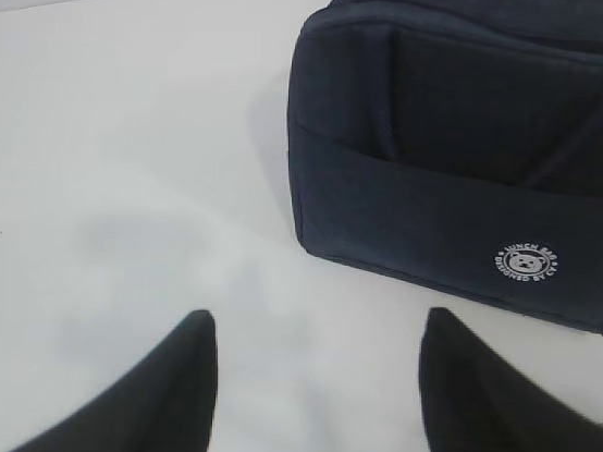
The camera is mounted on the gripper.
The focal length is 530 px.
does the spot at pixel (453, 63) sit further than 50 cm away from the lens No.
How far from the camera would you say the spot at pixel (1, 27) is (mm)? 615 mm.
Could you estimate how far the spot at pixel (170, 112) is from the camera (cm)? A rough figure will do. 51 cm.
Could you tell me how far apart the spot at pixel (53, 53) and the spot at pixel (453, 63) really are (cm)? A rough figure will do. 48 cm.
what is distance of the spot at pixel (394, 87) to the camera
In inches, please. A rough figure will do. 11 in.
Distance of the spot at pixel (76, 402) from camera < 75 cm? Yes.
